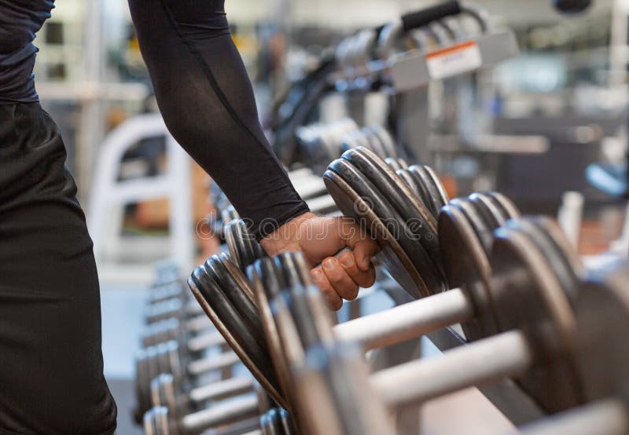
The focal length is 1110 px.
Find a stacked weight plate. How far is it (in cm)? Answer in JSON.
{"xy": [235, 317], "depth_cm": 124.3}
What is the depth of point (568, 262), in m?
0.939
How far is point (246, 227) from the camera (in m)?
1.390
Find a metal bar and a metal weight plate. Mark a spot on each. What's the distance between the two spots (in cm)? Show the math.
Metal bar: at (454, 370), depth: about 93.5 cm
Metal weight plate: at (535, 315), depth: about 94.9 cm
Gap in the image plane: about 8.4 cm
Depth gap = 94.9 - 93.5 = 1.4 cm
Straight-line distance = sqrt(gap in the image plane^2 + depth gap^2) = sqrt(8.4^2 + 1.4^2) = 8.5 cm
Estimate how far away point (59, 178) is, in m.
1.388
